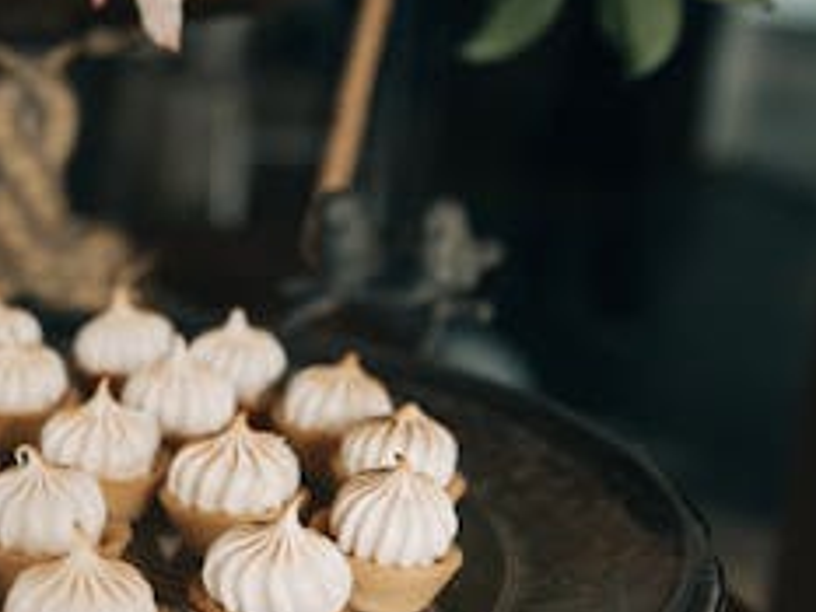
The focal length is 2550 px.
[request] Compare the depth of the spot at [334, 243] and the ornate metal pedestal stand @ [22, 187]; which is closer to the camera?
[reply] spot at [334, 243]
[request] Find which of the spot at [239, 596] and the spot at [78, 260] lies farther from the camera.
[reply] spot at [78, 260]
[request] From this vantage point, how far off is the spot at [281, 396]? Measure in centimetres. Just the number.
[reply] 77.0
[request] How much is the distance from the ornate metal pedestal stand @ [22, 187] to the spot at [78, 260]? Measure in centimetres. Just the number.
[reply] 3.7
